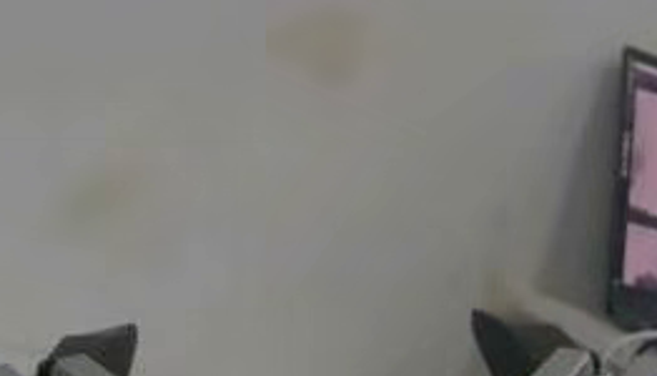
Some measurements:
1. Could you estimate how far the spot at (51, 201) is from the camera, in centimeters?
69.3
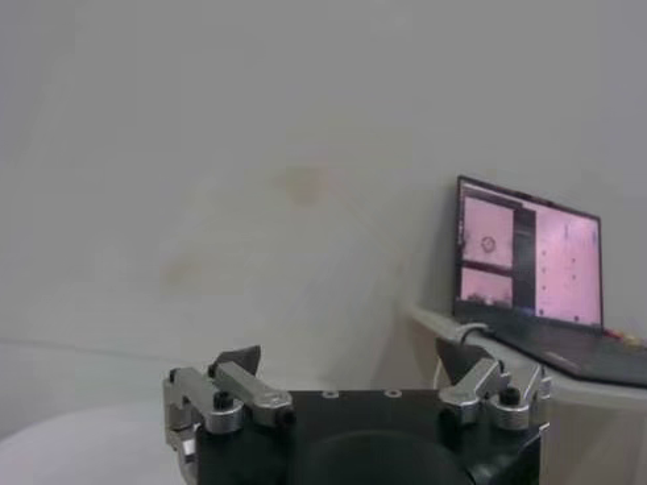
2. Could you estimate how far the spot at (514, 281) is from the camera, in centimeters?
77.6
